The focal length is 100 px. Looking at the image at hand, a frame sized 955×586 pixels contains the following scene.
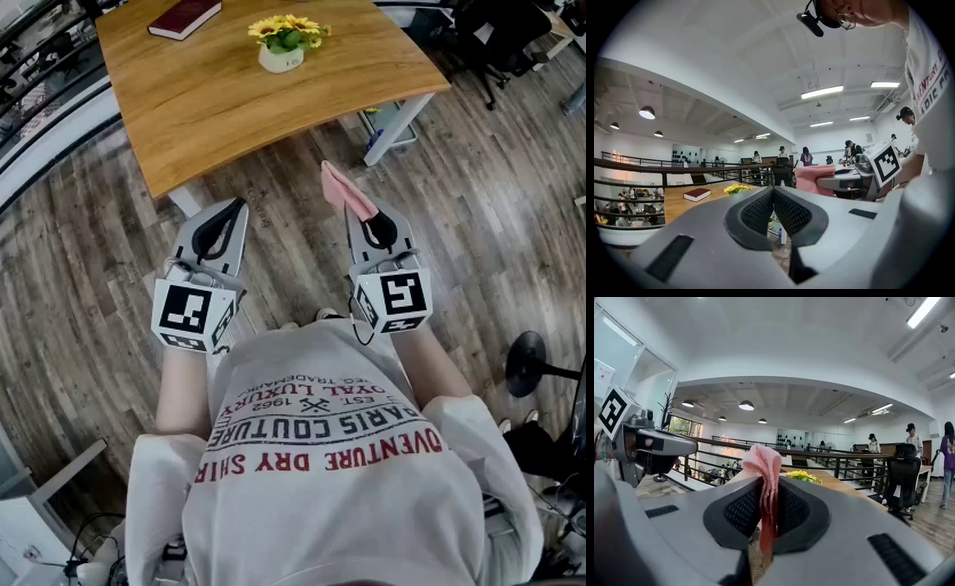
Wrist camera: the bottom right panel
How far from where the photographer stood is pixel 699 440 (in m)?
1.590

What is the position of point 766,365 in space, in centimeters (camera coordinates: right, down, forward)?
(-12.6, -133.6, 151.9)

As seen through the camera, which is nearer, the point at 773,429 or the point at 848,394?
the point at 848,394

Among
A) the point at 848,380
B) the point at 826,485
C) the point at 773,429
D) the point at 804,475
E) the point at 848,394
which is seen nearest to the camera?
the point at 804,475

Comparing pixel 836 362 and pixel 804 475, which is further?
pixel 836 362

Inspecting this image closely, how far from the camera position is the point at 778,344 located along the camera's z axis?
1506mm

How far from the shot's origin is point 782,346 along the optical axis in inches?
59.27

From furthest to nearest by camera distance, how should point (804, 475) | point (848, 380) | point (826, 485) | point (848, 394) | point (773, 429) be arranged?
point (773, 429) → point (848, 394) → point (848, 380) → point (826, 485) → point (804, 475)

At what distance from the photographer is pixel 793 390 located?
4.362 metres

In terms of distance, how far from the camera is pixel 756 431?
697.4 cm

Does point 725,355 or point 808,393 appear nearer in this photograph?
point 725,355

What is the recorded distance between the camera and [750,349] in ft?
5.050

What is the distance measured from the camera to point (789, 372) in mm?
1494

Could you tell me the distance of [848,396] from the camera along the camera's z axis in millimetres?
3683

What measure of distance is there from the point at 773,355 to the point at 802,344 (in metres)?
0.671

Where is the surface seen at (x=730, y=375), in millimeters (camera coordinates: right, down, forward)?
(-798, -1189, 1554)

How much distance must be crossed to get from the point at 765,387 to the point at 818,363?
3255mm

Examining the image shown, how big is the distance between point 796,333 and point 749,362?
125.9 cm

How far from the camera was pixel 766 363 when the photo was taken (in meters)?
1.520

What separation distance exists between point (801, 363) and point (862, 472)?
11.108ft

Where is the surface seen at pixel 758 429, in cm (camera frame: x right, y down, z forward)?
(-107.4, -83.1, 696.6)

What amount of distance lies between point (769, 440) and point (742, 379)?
555.6 cm

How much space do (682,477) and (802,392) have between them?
5.119m
